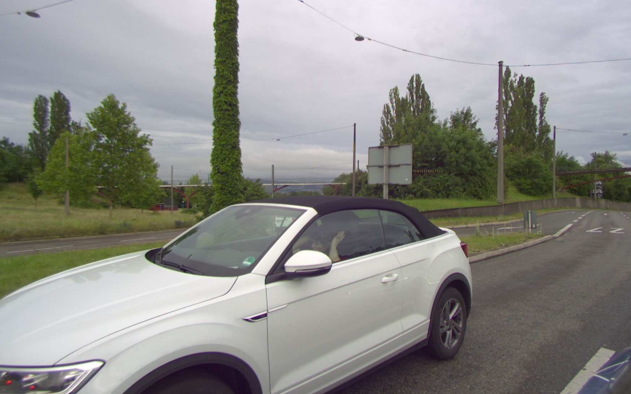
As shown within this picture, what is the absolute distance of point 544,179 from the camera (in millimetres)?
44386

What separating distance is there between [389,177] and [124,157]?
930 inches

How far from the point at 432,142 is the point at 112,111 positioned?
1104 inches

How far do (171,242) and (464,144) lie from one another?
33371 mm

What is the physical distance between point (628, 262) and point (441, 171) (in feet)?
83.7

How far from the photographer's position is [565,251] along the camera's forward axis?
1057 cm

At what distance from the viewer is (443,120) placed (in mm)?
40850

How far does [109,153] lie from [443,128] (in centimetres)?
3022

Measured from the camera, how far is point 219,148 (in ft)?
46.7

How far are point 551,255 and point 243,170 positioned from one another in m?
11.1

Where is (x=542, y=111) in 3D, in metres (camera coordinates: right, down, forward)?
(46.94, -16.97, 73.35)

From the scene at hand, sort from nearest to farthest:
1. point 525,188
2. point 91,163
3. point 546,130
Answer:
point 91,163 → point 525,188 → point 546,130

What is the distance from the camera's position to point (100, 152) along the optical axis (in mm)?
28618

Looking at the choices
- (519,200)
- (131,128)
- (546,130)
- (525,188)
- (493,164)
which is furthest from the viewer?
(546,130)

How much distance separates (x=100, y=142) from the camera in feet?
97.0

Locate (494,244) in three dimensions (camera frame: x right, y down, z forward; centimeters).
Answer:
(545, 139, 1081)

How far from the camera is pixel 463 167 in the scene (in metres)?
32.1

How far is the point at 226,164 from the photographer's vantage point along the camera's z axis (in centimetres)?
1425

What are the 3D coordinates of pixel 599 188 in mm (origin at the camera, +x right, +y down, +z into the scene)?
(61296, -1869, 76319)

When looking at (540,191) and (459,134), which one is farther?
(540,191)

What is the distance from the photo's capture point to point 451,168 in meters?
32.6

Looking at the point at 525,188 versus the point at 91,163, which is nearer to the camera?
the point at 91,163

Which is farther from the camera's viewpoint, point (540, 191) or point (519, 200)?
point (540, 191)
